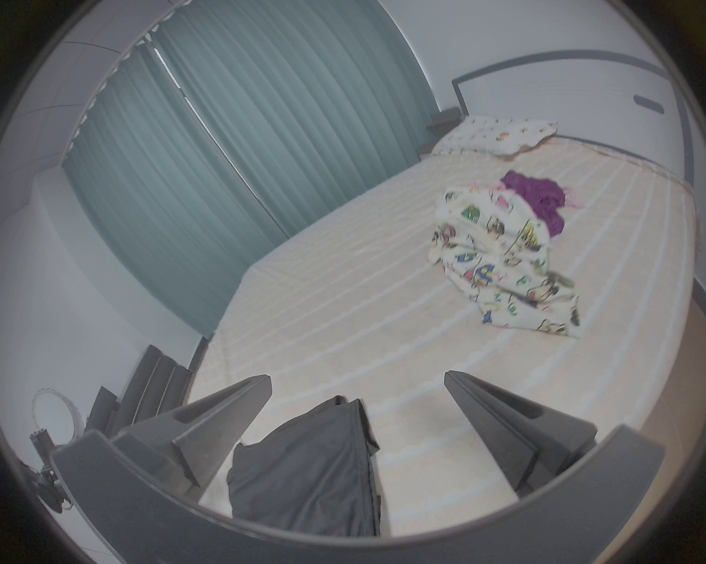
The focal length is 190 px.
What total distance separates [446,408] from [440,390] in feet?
0.09

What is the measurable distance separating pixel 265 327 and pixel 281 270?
377 mm

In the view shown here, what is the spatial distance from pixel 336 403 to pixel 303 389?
99mm

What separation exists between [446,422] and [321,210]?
5.093ft

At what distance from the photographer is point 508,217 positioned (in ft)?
0.91

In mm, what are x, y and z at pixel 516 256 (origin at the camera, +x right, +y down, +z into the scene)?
(260, -41, 245)

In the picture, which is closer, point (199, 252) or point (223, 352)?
point (223, 352)

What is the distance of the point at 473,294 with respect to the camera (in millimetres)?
302

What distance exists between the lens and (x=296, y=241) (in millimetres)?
1135

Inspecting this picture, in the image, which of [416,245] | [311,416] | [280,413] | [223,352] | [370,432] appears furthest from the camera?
[223,352]

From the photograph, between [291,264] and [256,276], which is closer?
[291,264]

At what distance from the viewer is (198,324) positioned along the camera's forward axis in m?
1.83

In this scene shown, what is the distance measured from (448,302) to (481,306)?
0.06 metres

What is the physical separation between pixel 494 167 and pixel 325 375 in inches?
36.22

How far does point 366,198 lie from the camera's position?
1.05 meters

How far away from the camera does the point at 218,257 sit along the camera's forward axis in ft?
4.99

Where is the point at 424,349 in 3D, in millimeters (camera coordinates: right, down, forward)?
(117, 110, 293)

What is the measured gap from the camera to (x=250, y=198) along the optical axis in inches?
52.06

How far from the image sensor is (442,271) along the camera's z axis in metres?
0.39

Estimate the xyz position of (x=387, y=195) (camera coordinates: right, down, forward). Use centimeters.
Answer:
(17.9, -44.9, 91.9)

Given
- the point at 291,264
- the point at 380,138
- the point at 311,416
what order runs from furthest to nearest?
the point at 380,138 > the point at 291,264 > the point at 311,416

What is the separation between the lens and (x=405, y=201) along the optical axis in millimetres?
746

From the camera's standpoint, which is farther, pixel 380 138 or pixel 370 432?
pixel 380 138
